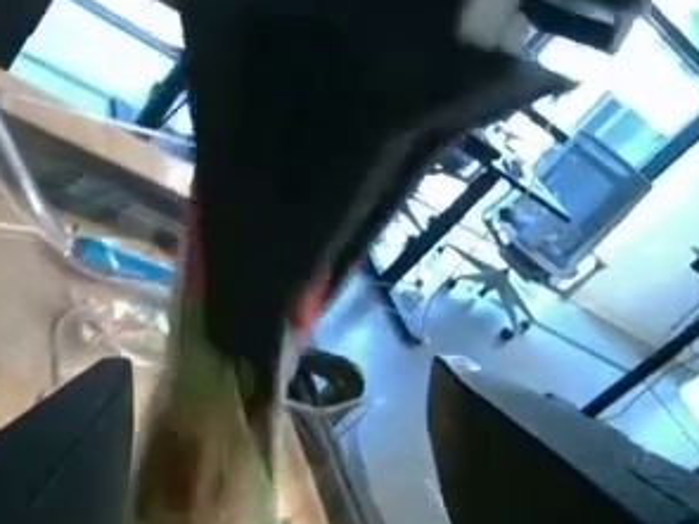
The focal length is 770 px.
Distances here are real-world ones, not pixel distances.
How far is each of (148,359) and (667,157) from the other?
4.45 metres

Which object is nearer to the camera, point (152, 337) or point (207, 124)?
point (207, 124)

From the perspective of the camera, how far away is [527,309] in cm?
444.1

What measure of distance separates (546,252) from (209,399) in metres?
4.28

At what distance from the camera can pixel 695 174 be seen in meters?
4.55

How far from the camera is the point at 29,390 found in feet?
1.38

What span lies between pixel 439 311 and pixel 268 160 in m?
3.83

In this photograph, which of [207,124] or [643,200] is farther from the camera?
[643,200]

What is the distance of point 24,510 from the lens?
6.1 cm

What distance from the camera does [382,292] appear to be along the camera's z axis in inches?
145.38

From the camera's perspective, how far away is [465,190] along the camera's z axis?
3.65 m

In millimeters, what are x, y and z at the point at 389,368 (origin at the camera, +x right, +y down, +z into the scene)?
(147, 423, 3133)

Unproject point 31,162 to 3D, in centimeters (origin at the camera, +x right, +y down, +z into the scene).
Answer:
(-25.3, -8.0, 58.0)

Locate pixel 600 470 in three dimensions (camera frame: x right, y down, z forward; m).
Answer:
(0.022, 0.019, 0.075)

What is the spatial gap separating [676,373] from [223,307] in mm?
4278

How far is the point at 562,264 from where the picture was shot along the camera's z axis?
4.34 meters

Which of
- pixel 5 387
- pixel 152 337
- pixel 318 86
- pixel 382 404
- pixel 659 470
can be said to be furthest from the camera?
pixel 382 404

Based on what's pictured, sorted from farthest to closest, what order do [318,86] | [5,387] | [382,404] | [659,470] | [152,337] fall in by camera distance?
[382,404] → [152,337] → [5,387] → [318,86] → [659,470]

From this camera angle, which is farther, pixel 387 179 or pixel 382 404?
pixel 382 404

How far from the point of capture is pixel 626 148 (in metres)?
4.55

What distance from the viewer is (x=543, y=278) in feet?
14.30

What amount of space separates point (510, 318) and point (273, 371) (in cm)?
435.0

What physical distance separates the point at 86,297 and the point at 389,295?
3.22 m
